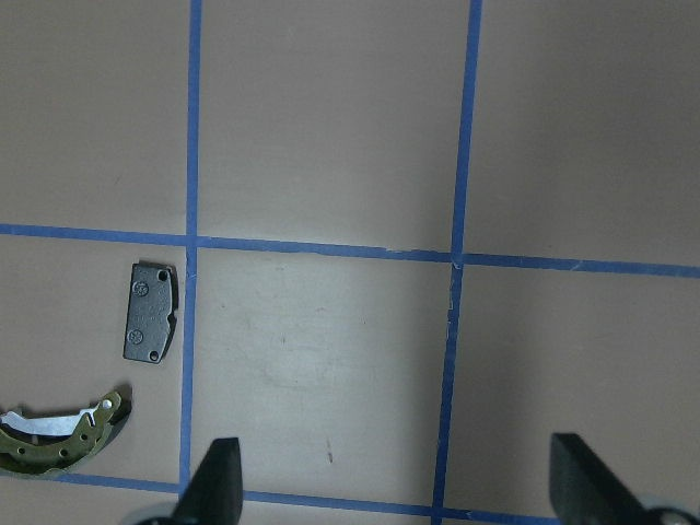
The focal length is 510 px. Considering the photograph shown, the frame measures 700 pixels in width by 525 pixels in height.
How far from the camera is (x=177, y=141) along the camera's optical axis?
0.454 m

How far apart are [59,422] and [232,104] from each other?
0.336 meters

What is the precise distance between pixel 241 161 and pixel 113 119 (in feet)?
0.401

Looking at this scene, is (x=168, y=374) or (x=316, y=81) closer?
(x=316, y=81)

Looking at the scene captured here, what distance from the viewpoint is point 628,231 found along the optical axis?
438 millimetres

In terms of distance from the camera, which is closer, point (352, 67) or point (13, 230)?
point (352, 67)

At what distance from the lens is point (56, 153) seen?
46.2cm

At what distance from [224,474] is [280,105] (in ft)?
1.222

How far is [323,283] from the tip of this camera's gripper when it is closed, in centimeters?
30.4

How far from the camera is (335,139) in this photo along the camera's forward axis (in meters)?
0.445

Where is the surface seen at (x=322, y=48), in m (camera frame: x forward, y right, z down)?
(0.438, -0.027, -0.187)

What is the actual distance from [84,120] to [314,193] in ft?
0.716

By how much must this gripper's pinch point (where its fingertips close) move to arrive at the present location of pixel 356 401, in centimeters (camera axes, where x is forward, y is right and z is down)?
(30.8, -1.0, 6.9)

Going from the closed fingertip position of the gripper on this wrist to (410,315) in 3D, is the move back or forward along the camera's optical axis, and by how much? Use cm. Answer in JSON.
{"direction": "forward", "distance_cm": 29.7}

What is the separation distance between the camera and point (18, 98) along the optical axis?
459mm

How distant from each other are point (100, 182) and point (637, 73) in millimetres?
478

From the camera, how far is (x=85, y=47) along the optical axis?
0.451m

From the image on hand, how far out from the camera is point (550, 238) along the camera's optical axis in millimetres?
443

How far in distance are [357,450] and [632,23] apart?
0.442 meters

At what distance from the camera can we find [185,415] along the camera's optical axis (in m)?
0.479

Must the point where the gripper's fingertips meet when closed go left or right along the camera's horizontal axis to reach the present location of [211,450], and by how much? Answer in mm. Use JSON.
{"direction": "left", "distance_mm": 50}

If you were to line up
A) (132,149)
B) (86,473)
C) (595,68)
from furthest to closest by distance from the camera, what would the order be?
(86,473)
(132,149)
(595,68)

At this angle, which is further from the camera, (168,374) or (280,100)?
(168,374)

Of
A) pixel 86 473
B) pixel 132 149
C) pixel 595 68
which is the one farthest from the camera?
pixel 86 473

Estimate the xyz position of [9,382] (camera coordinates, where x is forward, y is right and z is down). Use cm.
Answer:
(48.7, -33.1, 11.4)

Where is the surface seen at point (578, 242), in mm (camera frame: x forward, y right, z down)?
(442, 196, -19)

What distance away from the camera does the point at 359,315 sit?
1.508 ft
